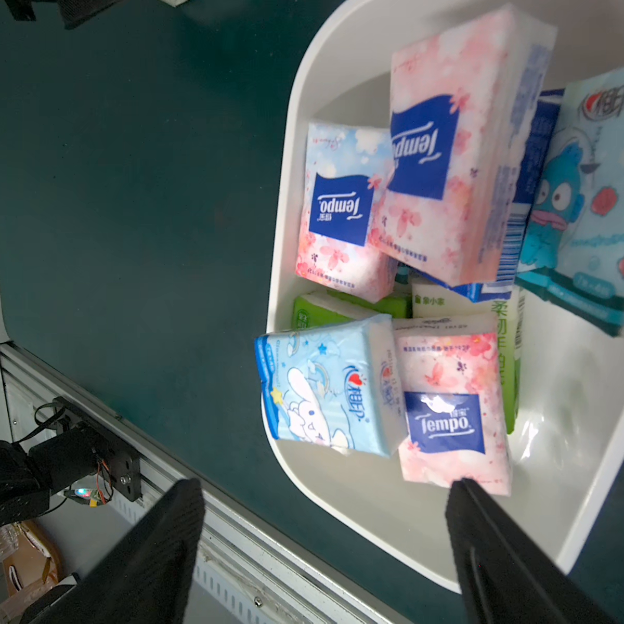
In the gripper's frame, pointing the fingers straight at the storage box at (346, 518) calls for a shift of 0.013 m to the right and 0.104 m down.
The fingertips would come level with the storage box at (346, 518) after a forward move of 0.068 m.
